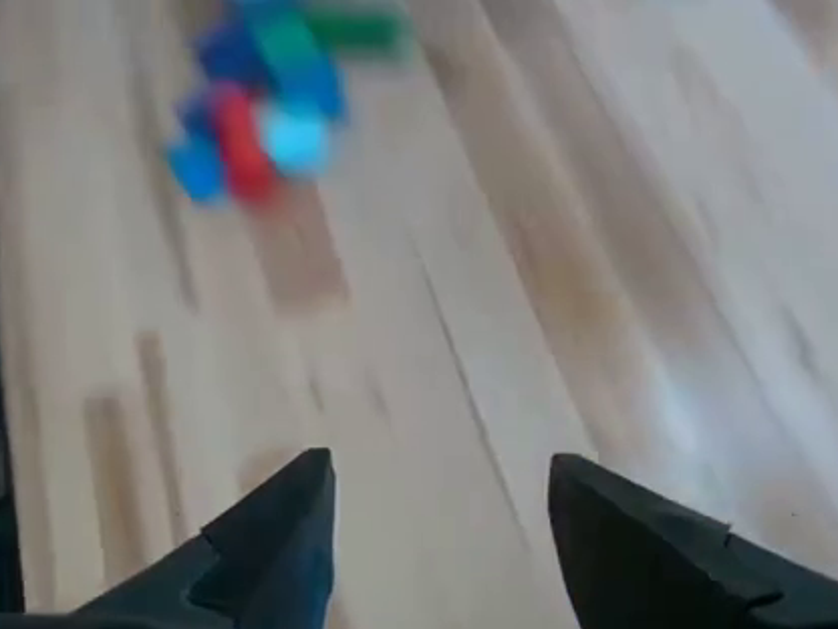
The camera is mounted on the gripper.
(1) To tow the blue block seen at (196, 162) closer to the centre of the photo, which side of it should the rope be tied to, left or right?
Solution: right
(2) To get the green block seen at (285, 39) farther from the gripper, should someone slide it left or right in the camera image?
Solution: left
(3) To come at the blue block seen at (196, 162) from its side facing the gripper, should you approach it from its left or right, in the camera's view?
Solution: right
